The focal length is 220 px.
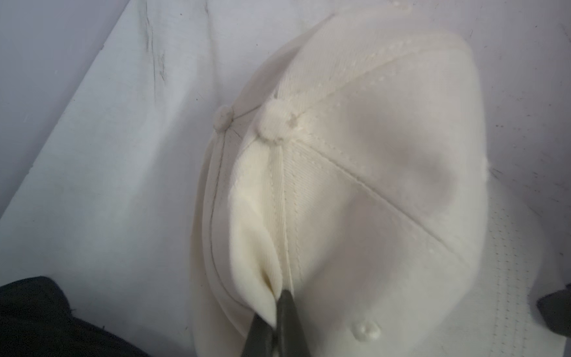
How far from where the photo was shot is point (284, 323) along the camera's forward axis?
0.236ft

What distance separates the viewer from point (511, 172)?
177 mm

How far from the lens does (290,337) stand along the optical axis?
0.219ft

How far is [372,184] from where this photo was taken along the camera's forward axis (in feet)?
0.254

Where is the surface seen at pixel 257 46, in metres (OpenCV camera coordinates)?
(-0.026, -0.114, 0.202)

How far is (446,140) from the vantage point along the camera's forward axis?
0.070 metres

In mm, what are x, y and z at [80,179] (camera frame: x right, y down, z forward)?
(-174, 1, 179)

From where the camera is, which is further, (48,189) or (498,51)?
(498,51)

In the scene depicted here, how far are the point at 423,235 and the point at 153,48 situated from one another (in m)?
0.253

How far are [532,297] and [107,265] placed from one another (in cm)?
30.5

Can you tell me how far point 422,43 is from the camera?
0.073 meters

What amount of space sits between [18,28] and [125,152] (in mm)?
122

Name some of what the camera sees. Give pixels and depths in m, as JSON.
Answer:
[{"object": "black cap", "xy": [21, 325], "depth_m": 0.112}]

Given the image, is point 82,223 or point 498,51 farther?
point 498,51

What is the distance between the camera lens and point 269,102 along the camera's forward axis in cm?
7.9

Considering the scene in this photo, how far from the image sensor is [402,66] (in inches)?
2.83

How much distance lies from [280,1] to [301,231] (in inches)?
8.66

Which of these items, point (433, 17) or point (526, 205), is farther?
point (433, 17)
